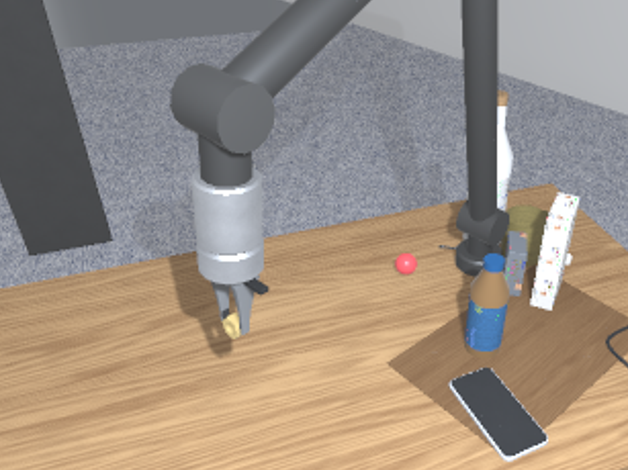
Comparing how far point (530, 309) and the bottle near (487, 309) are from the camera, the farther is point (530, 309).
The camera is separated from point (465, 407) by ninety centimetres.
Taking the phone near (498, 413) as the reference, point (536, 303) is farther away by nineteen centimetres.
